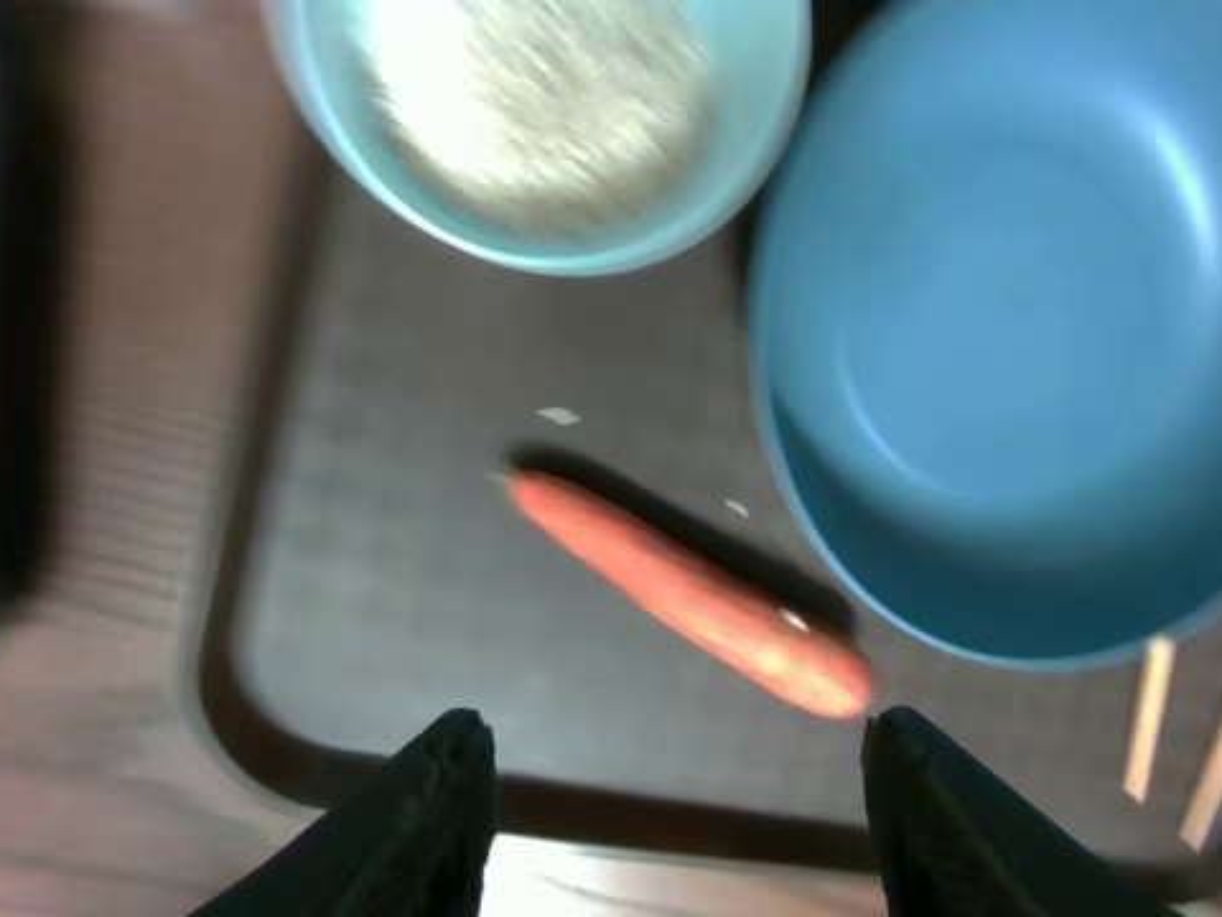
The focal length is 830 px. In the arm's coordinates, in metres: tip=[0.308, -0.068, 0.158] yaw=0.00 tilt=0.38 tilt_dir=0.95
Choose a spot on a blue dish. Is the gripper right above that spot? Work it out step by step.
Blue dish: pixel (1070, 276)
Going straight down, the gripper lands at: (553, 502)
Gap right in the image ≈ 0.173 m
Gap up in the image ≈ 0.068 m
Image right, in the arm's axes = (cos(yaw), sin(yaw)) = (cos(0.00), sin(0.00)) = (1.000, 0.000)
Image up, in the arm's axes = (-sin(yaw), cos(yaw)) = (0.000, 1.000)
Move = gap right * image right + gap up * image up = 0.173 * (1.000, 0.000) + 0.068 * (0.000, 1.000) = (0.173, 0.068) m
Goal = tip + move = (0.308, -0.068) + (0.173, 0.068) = (0.481, 0.000) m
Length of the move = sqrt(0.173^2 + 0.068^2) = 0.186 m
Lined up (within 0.02 m)? 0.186 >= 0.02, so no
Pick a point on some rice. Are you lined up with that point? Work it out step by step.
Rice: pixel (546, 92)
Going straight down, the gripper lands at: (553, 502)
Gap right in the image ≈ -0.001 m
Gap up in the image ≈ 0.111 m
Image right, in the arm's axes = (cos(yaw), sin(yaw)) = (cos(0.00), sin(0.00)) = (1.000, 0.000)
Image up, in the arm's axes = (-sin(yaw), cos(yaw)) = (0.000, 1.000)
Move = gap right * image right + gap up * image up = -0.001 * (1.000, 0.000) + 0.111 * (0.000, 1.000) = (-0.001, 0.111) m
Goal = tip + move = (0.308, -0.068) + (-0.001, 0.111) = (0.307, 0.043) m
Length of the move = sqrt((-0.001)^2 + 0.111^2) = 0.111 m
Lined up (within 0.02 m)? 0.111 >= 0.02, so no
